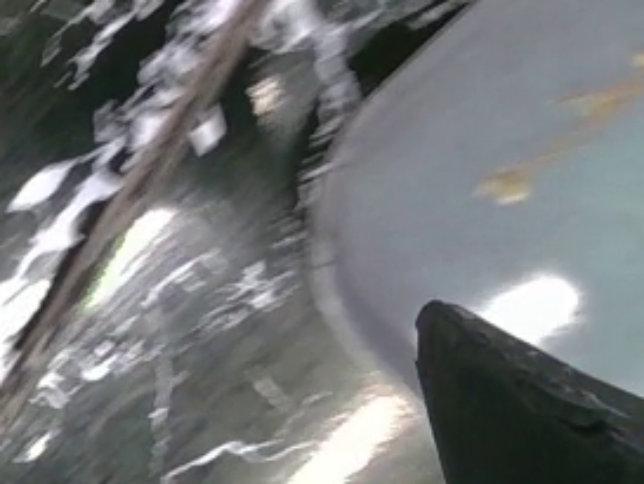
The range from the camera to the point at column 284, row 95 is 221 mm.
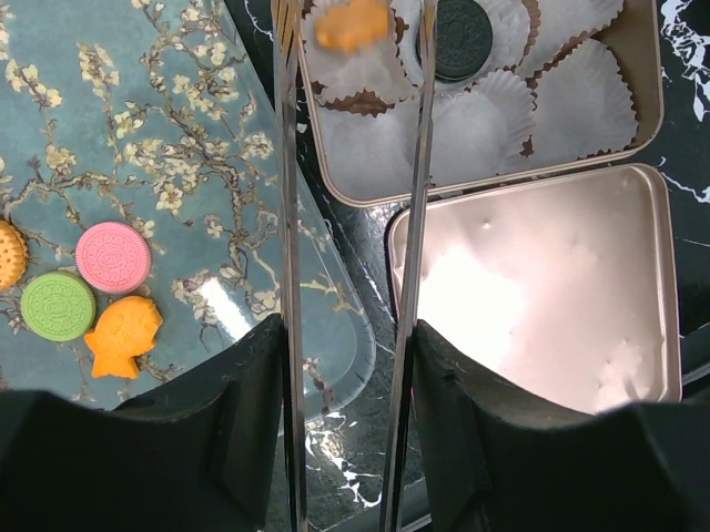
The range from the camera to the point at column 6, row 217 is 266 mm.
